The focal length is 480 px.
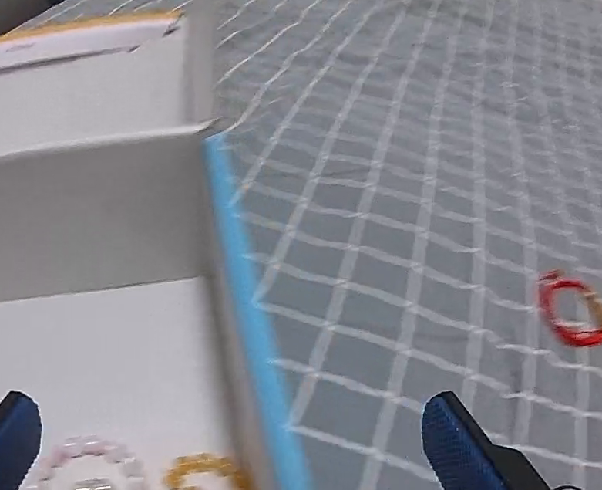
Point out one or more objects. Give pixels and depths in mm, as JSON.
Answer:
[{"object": "bed", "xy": [494, 89], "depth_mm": 606}]

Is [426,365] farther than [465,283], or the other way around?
[465,283]

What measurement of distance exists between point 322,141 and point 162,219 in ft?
0.73

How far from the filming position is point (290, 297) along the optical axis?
316mm

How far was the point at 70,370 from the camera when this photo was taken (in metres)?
0.26

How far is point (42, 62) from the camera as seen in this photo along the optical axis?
392 millimetres

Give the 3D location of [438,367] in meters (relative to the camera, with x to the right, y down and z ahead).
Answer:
(0.090, 0.077, 0.290)

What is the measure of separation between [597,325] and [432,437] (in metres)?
0.30

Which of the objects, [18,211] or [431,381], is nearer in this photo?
[18,211]

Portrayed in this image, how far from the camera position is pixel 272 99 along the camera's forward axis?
506mm

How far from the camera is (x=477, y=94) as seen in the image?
59.1 cm

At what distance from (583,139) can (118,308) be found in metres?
0.60

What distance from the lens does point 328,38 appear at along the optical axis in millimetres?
645

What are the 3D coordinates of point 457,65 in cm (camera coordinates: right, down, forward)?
(23.5, -26.2, 63.8)

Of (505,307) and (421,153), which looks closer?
(505,307)

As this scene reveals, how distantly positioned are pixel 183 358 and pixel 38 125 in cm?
29.4

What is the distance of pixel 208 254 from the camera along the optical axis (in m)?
0.30

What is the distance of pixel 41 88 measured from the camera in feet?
1.31
